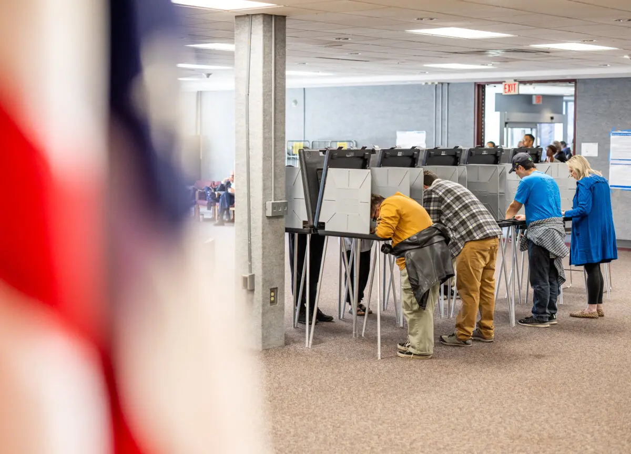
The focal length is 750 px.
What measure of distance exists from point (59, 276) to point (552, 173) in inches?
292

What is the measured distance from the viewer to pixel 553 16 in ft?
19.1

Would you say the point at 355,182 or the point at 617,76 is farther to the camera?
the point at 617,76

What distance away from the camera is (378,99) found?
14031 mm

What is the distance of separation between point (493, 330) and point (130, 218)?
5.76 meters

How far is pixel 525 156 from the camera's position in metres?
6.38

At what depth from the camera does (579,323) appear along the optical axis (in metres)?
6.55

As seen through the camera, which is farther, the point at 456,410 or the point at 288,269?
the point at 288,269

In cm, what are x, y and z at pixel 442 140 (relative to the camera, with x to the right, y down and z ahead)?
(227, -155, 1345)

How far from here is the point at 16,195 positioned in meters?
0.49

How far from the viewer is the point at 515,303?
7445mm

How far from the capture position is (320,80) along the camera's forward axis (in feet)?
44.7

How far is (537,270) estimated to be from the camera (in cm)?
639

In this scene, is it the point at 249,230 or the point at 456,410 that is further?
the point at 249,230

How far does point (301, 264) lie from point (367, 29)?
2.19m

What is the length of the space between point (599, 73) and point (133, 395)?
1172cm

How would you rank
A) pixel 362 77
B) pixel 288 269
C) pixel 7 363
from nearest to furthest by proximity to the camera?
1. pixel 7 363
2. pixel 288 269
3. pixel 362 77

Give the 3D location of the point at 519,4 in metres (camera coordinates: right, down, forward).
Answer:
(1.42, -1.55, 5.26)

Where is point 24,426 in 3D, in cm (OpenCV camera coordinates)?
(-20, 14, 51)

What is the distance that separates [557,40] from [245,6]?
12.2 feet

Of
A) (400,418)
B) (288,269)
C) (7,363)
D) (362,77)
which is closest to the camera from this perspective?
(7,363)

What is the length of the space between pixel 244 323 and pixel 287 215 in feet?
16.7

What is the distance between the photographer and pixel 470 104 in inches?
514
